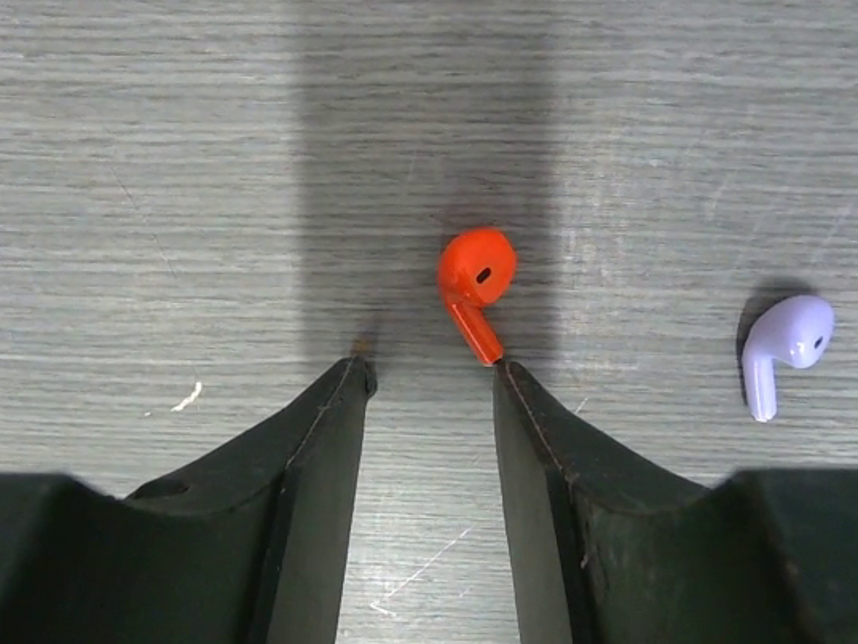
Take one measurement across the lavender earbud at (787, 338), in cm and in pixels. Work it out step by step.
True span ≈ 2.7 cm
Opposite edges: (745, 392), (820, 298)
Apparent span = sqrt((820 - 745)^2 + (392 - 298)^2) = 120 px
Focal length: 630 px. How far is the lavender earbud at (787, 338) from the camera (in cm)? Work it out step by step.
Depth = focal length * true span / apparent span = 630 * 2.7 / 120 = 14.2 cm
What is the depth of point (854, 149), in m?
0.124
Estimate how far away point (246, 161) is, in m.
0.129
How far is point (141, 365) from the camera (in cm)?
15.2
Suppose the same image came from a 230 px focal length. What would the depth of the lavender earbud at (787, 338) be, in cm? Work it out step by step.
Depth = focal length * true span / apparent span = 230 * 2.7 / 120 = 5.2 cm
